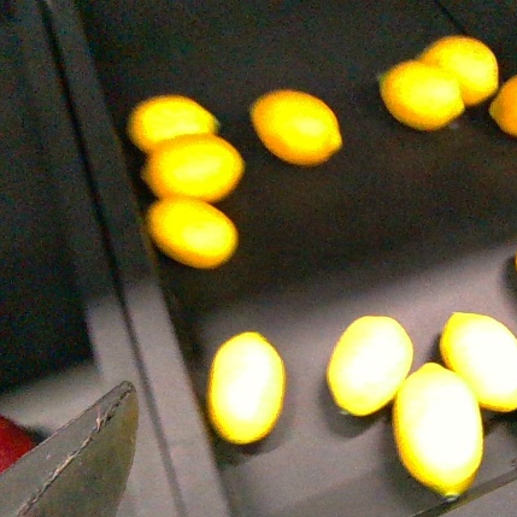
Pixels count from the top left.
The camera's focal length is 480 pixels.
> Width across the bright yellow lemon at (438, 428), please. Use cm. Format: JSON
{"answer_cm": 5.9}
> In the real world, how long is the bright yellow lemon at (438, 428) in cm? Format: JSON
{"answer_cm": 8.8}
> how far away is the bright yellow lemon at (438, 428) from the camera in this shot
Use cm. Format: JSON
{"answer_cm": 30.5}
